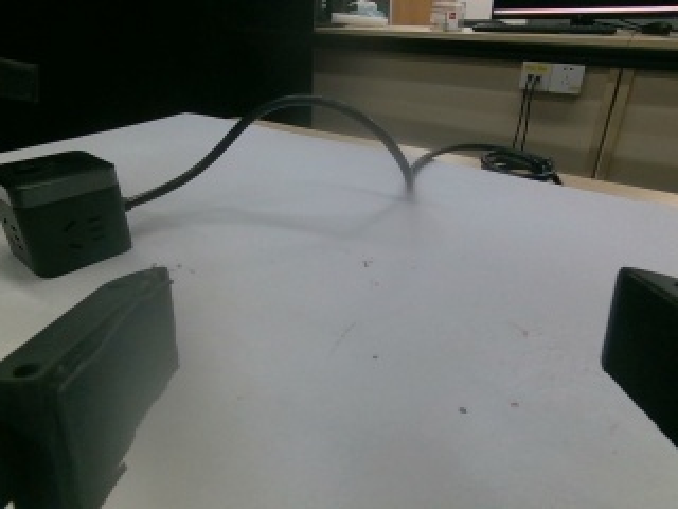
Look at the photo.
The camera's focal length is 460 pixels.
Q: Checking: how far is the point at <306, 244> from my camera right now?
A: 309 millimetres
Q: I need to know: is the point at <492, 113> over 760 millimetres from the camera?
A: Yes
Q: Give me the range from the camera to the point at <1, 92>.
A: 258 millimetres
Q: What is the true 3D distance from the point at <7, 119> to the point at <1, 92>?
A: 650 millimetres
Q: Which is closer: the point at <655, 359>, the point at <215, 45>?
A: The point at <655, 359>
Q: I'd like the distance from the camera to the point at <7, 119>.
A: 776 millimetres
